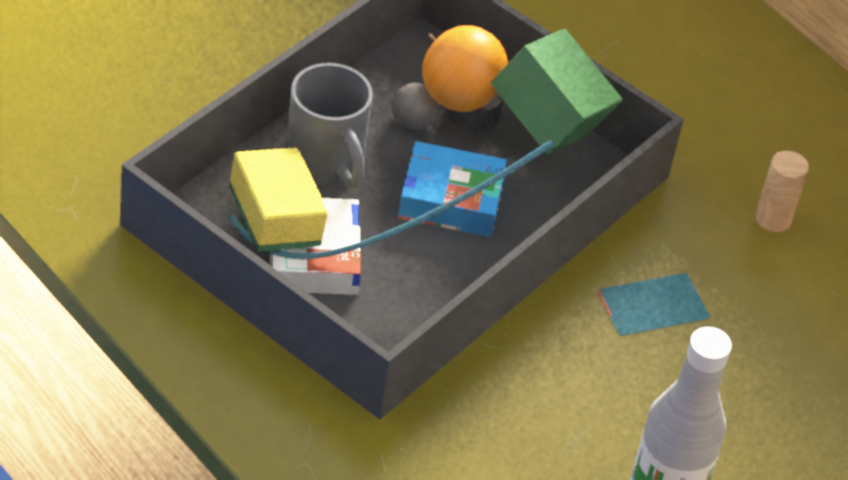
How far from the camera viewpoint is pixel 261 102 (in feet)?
7.383

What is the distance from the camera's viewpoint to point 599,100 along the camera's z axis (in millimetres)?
2222

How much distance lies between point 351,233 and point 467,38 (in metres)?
0.212

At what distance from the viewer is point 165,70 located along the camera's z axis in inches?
91.39

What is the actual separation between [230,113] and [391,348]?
0.264 m

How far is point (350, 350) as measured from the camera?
6.716 ft

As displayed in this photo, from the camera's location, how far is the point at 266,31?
237.2 cm

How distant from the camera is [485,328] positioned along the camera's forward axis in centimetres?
214.7

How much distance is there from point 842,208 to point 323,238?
1.595ft

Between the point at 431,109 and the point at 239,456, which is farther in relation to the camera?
the point at 431,109

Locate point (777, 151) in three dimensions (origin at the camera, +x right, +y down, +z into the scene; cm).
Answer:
(32.6, -8.2, 233.9)

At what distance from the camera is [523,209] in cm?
224.8

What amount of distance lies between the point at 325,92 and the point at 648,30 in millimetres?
360

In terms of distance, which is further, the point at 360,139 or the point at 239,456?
the point at 360,139

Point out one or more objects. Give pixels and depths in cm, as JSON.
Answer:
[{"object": "mug", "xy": [330, 122], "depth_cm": 218.4}, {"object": "card", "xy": [653, 304], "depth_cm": 219.2}]

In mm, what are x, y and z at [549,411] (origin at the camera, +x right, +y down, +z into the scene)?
(104, 142, 2099)

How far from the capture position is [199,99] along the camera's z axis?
230.1cm
